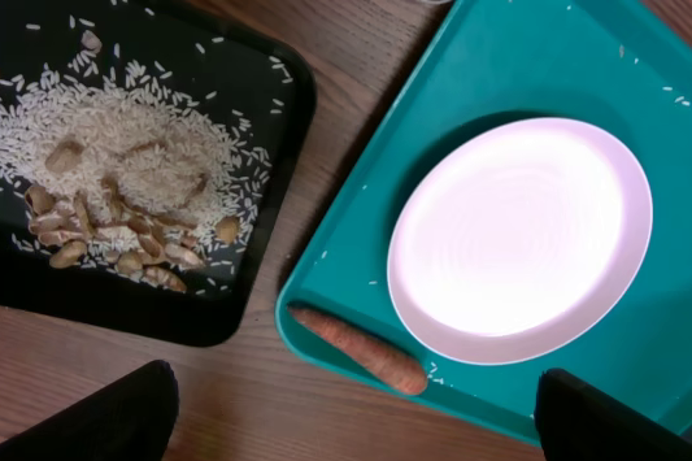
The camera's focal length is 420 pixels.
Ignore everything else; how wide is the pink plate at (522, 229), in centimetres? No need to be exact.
Maybe 19 centimetres.
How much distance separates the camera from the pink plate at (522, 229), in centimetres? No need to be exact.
About 30 centimetres.
